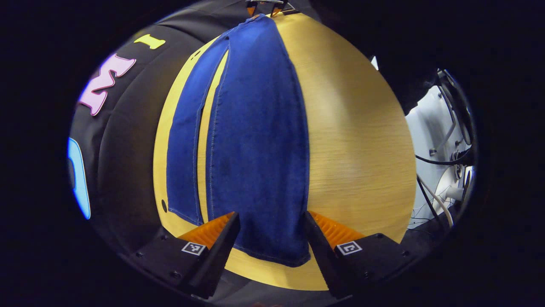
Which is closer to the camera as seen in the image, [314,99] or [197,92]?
[314,99]

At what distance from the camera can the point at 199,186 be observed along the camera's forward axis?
214mm

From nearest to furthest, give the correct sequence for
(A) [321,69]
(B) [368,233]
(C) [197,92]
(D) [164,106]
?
(B) [368,233]
(A) [321,69]
(C) [197,92]
(D) [164,106]

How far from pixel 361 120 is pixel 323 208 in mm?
116

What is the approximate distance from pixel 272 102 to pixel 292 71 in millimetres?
66

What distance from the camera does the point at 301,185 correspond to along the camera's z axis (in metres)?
0.141

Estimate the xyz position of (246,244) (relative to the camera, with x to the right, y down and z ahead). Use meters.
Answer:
(-0.036, 0.142, 0.152)

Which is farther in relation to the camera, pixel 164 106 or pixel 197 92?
pixel 164 106

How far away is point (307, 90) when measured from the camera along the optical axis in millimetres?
152

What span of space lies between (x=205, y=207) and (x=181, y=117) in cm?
24.9

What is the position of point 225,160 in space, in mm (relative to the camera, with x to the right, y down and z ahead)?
(-69, 7, 188)

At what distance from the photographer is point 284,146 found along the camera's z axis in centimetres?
15.6

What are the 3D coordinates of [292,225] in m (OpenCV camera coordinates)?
(0.023, 0.090, 0.135)

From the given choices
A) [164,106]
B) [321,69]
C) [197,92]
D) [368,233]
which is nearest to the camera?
[368,233]

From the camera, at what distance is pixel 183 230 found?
0.239 m

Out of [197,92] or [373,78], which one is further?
[197,92]

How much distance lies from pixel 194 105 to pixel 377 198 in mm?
371

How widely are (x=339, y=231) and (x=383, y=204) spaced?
6.5cm

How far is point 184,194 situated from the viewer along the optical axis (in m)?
0.233

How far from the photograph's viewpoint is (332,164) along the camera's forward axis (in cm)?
13.2

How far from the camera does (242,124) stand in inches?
7.23

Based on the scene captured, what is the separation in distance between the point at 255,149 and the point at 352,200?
0.131 metres

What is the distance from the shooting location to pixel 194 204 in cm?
21.5
